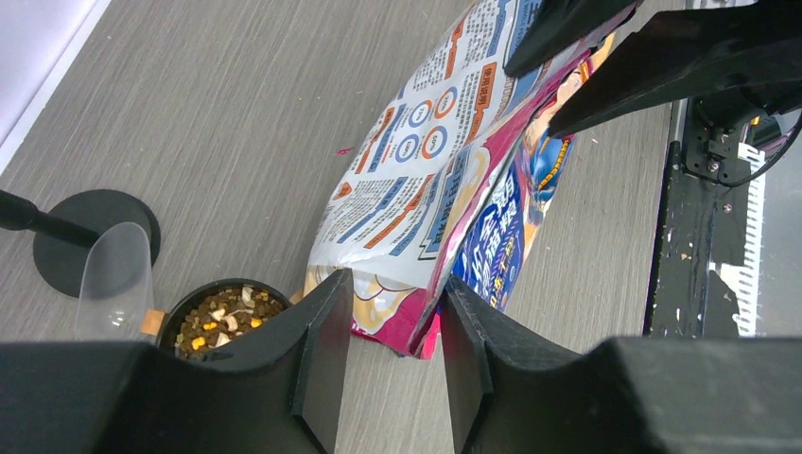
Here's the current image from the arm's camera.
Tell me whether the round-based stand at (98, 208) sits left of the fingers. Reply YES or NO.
YES
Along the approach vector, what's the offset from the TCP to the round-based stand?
7.6 inches
